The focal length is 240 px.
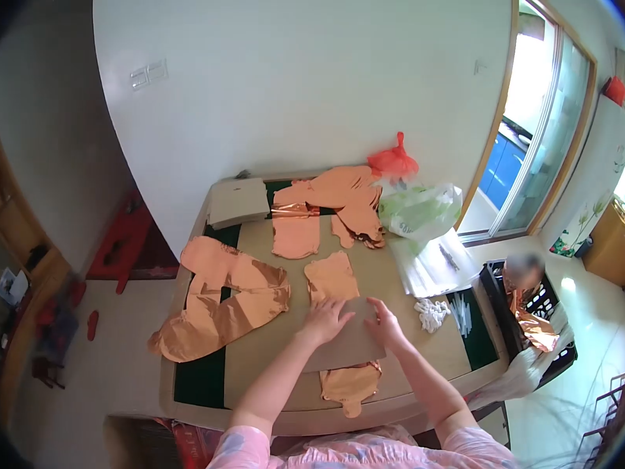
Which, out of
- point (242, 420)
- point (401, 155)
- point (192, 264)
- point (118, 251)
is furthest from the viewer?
point (118, 251)

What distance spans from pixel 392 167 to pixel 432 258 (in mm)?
460

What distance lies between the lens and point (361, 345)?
0.491 m

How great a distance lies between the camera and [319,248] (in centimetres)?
71.6

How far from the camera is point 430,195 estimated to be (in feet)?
2.188

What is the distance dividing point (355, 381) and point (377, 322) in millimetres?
146

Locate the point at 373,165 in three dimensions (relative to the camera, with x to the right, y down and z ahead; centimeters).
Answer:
(26.3, -29.9, 98.7)

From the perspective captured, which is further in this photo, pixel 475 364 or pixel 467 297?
pixel 467 297

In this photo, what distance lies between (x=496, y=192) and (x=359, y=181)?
2.652 meters

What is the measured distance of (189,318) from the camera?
21.89 inches

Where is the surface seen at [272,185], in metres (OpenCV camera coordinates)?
(-0.167, -0.203, 0.972)

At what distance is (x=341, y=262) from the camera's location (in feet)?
2.233

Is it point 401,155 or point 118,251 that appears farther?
point 118,251

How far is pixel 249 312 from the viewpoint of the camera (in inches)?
22.29

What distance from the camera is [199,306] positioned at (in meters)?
0.584

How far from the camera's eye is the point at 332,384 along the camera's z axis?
0.454 meters

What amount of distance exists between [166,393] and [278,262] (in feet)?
1.599

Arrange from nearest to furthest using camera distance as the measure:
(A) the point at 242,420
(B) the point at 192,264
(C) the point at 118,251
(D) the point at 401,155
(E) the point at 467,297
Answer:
(A) the point at 242,420, (E) the point at 467,297, (B) the point at 192,264, (D) the point at 401,155, (C) the point at 118,251

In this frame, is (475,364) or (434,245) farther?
(434,245)

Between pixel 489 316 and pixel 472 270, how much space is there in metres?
0.163

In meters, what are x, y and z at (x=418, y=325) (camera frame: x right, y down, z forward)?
(0.270, 0.234, 0.543)

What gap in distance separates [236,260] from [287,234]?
0.183 meters

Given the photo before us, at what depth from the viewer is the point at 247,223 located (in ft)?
2.644
